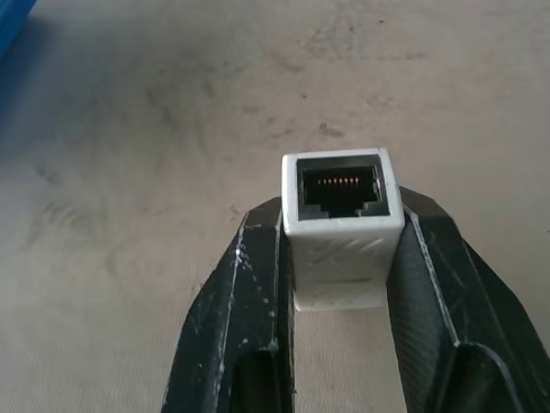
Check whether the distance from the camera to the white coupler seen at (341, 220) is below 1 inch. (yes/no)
no
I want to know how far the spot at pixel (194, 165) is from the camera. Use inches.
5.1 inches or so.
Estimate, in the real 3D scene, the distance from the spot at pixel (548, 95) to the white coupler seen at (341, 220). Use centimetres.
About 10.0 centimetres.
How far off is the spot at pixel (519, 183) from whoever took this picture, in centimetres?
Roughly 11.4 centimetres.
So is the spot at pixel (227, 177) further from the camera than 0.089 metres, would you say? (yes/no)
yes
